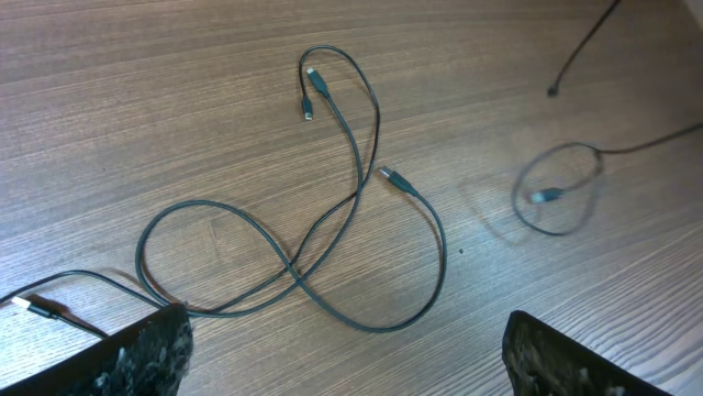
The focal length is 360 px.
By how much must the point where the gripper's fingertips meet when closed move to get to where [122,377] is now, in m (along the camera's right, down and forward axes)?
(-0.043, 0.001, -0.027)

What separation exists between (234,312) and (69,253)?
14.5 centimetres

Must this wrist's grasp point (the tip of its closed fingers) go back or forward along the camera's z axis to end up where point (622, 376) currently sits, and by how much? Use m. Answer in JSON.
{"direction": "back", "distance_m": 0.034}

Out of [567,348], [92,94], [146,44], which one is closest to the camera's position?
[567,348]

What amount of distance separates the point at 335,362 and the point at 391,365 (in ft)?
0.184

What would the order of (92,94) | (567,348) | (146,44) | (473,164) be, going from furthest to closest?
(473,164)
(146,44)
(92,94)
(567,348)

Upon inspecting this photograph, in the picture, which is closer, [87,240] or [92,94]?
[87,240]

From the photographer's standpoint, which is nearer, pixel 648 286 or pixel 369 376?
pixel 369 376

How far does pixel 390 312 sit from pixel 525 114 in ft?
1.099

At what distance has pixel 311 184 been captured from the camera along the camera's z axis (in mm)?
375

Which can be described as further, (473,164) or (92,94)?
(473,164)

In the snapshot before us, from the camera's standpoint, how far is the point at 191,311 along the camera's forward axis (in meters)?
0.308

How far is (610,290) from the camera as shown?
44.7 centimetres

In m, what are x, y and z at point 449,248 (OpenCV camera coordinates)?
(0.109, 0.055, 0.399)

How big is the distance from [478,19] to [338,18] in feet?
0.716

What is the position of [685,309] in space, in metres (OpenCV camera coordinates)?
(0.448, 0.148, 0.474)

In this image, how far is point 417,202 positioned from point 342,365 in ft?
0.614

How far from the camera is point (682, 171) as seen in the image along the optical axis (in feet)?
1.819

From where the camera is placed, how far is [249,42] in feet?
1.319

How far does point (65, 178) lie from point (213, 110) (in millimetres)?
144

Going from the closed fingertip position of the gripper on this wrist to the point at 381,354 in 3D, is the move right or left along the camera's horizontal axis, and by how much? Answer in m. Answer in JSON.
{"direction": "right", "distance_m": 0.030}

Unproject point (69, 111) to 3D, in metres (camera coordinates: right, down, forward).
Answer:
(-0.263, -0.081, 0.328)

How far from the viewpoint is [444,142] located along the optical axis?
43.9cm

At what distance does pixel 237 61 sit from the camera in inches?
15.39

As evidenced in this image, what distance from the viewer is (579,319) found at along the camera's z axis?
421 millimetres

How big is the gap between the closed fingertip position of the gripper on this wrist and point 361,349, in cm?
27.0

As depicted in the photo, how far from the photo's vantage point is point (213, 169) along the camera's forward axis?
0.350 metres
